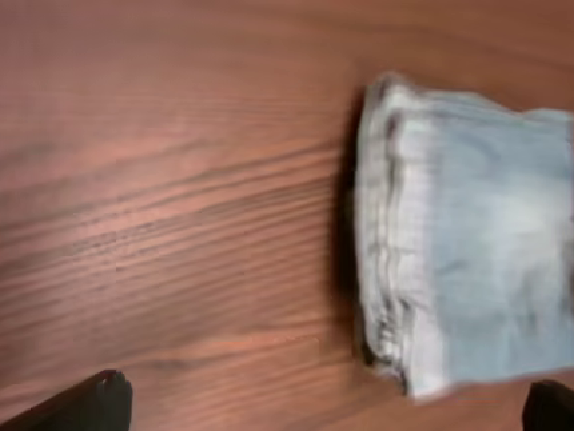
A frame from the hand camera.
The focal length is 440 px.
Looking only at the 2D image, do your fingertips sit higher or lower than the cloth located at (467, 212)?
lower

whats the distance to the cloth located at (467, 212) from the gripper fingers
276 millimetres

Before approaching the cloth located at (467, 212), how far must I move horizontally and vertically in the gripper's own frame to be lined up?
108 millimetres to the right, then 59 millimetres down

